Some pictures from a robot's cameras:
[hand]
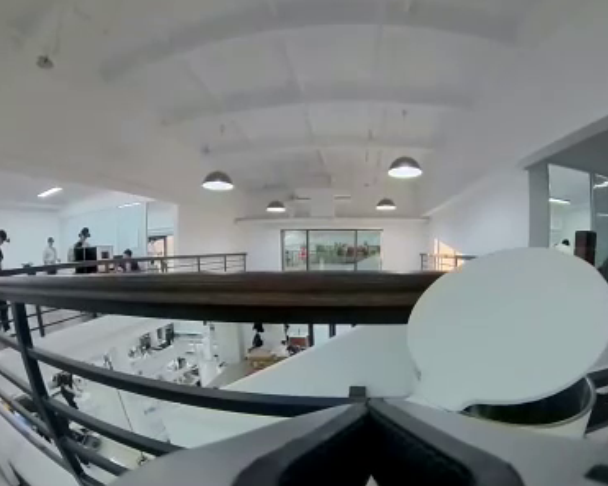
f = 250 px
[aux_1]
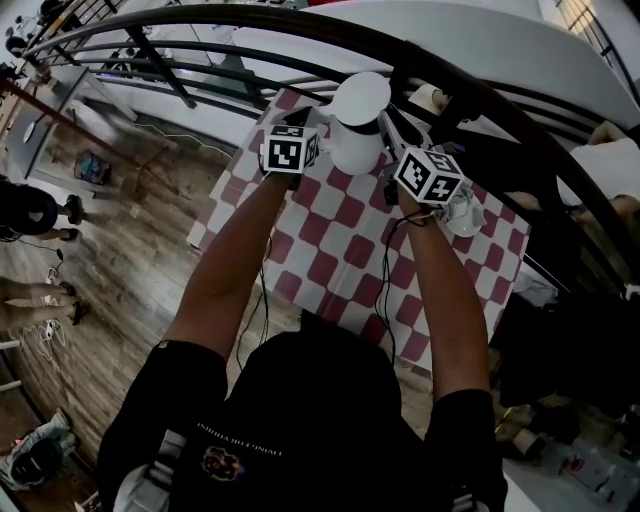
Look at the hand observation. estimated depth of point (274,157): 5.53 m
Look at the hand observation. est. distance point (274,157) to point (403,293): 5.63 m
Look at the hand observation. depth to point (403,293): 0.32 m
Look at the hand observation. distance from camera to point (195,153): 5.14 m
